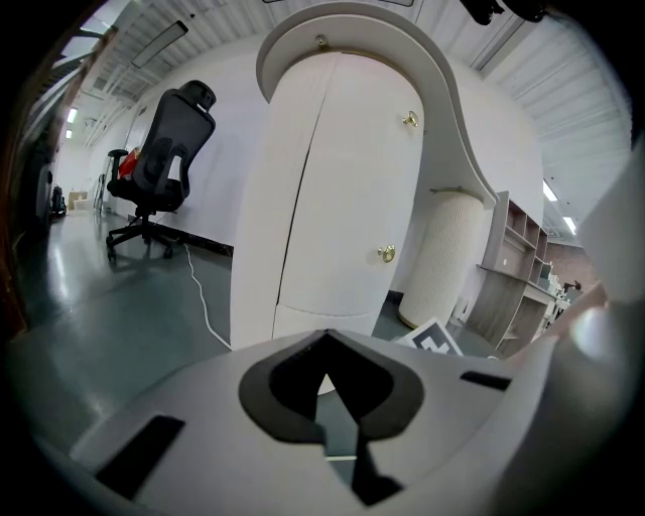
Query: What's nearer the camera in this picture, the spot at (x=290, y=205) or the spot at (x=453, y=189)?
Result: The spot at (x=290, y=205) sits closer.
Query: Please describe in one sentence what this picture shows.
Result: This is a wide-angle view from a gripper camera in a large indoor space, showing a tall white cabinet in the centre, a black office chair on the left and wooden shelving on the right.
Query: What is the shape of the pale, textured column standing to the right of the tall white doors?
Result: Roughly cylindrical
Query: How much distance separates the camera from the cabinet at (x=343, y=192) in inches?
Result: Around 7.3 inches.
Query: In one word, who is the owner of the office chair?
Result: Unknown
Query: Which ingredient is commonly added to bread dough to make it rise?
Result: Yeast
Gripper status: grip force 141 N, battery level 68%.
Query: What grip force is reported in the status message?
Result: 141 N
